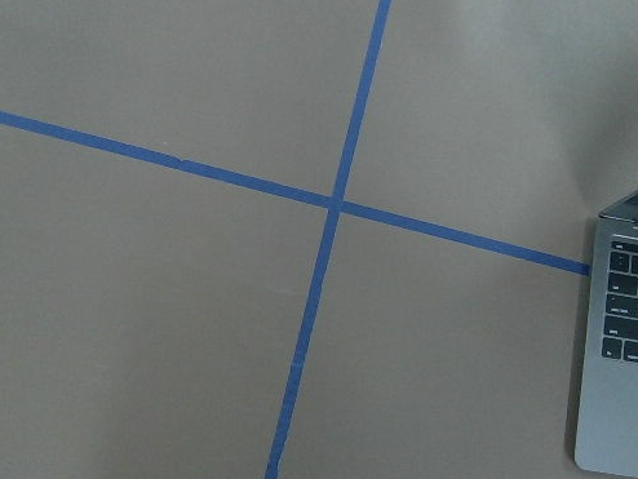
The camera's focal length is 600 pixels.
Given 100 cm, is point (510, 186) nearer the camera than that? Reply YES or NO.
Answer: YES.
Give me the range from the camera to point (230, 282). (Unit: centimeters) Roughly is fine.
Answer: 48 cm.
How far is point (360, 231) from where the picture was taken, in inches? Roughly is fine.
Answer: 20 in.
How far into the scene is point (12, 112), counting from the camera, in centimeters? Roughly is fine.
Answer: 48 cm.
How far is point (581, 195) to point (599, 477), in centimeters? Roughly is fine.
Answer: 24 cm.
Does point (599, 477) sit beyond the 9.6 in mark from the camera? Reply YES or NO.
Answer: YES.
